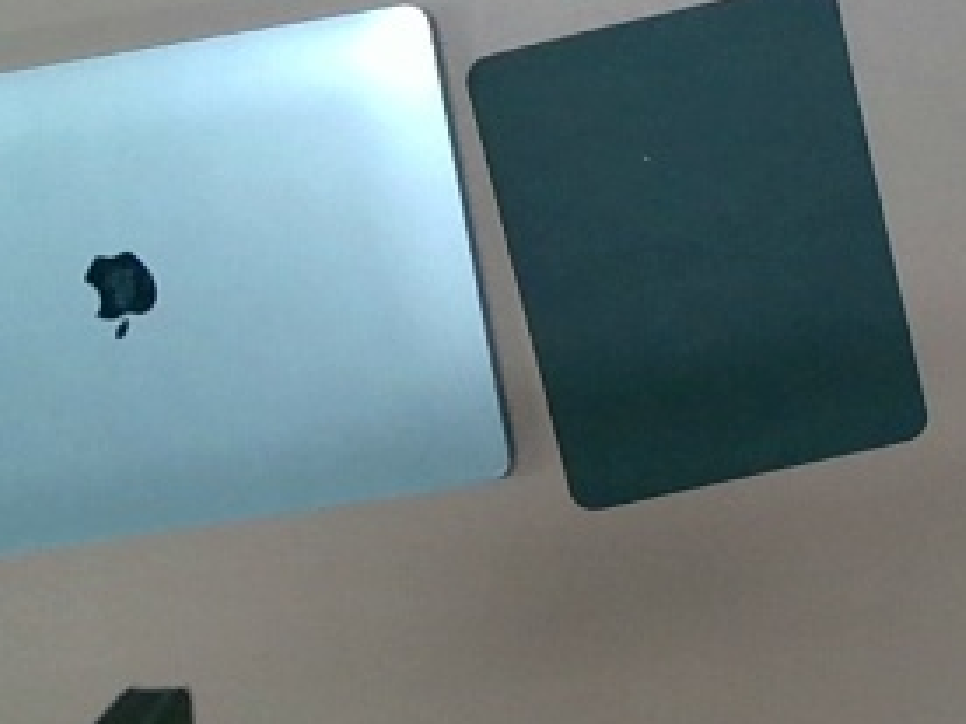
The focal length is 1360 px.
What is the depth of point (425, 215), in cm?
58.5
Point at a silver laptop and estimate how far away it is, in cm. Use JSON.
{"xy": [155, 288], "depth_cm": 58.9}
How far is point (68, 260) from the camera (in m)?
0.588
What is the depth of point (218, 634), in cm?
61.8
